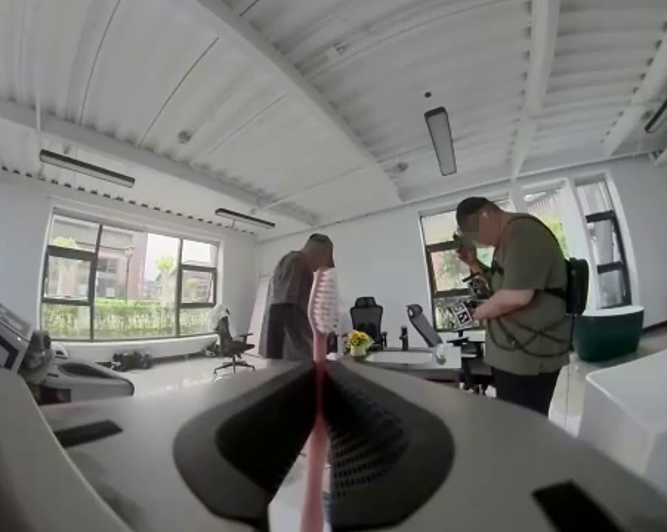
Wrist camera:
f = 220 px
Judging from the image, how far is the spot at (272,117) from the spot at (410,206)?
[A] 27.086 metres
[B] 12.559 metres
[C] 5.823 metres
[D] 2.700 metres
D
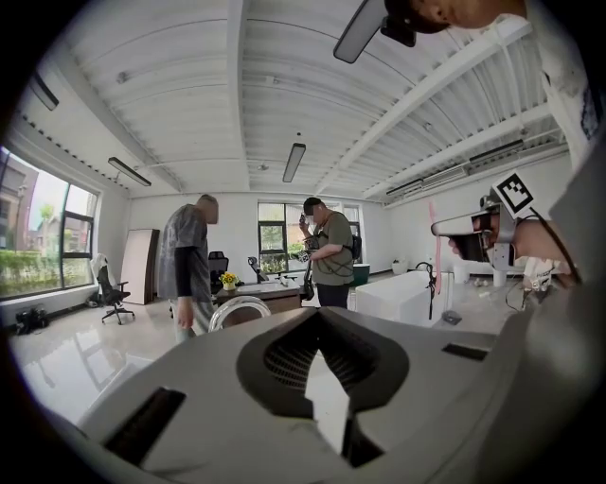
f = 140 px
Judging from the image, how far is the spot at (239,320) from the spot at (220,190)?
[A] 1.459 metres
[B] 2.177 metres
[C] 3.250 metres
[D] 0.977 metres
C
